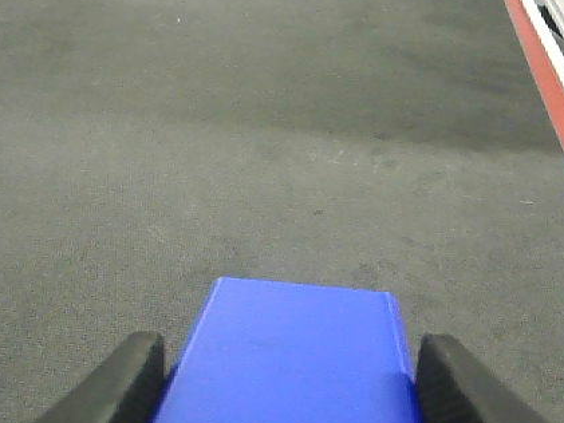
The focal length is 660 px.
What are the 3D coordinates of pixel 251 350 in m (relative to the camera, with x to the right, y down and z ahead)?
(-0.006, 0.025, 0.120)

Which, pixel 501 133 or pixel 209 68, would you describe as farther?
pixel 209 68

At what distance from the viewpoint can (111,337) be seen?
16.98 inches

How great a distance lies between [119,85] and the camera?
72.5 centimetres

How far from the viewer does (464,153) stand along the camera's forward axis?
0.651 m

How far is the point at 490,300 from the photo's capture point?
48.0cm

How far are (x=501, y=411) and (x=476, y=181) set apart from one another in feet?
1.781

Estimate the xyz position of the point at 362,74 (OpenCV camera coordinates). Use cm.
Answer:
(9.5, -16.3, 78.7)

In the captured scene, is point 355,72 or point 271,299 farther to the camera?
point 355,72

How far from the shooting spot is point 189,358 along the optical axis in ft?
0.384

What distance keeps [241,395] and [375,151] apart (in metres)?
0.554

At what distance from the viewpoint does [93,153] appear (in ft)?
2.002

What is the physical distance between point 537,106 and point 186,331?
502mm

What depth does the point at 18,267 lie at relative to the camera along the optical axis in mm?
481

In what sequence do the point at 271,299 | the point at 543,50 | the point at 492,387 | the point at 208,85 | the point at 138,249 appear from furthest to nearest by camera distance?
the point at 543,50
the point at 208,85
the point at 138,249
the point at 271,299
the point at 492,387

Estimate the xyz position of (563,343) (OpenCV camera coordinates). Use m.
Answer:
(0.191, 0.090, 0.450)

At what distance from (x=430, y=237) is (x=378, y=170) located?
103mm

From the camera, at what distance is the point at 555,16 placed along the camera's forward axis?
0.921 m

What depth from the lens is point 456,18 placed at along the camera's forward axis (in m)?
0.957

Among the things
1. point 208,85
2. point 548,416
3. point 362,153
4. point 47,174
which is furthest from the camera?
point 208,85

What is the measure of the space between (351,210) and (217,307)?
1.385 ft

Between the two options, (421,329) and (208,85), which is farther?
(208,85)

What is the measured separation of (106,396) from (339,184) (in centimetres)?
50.9
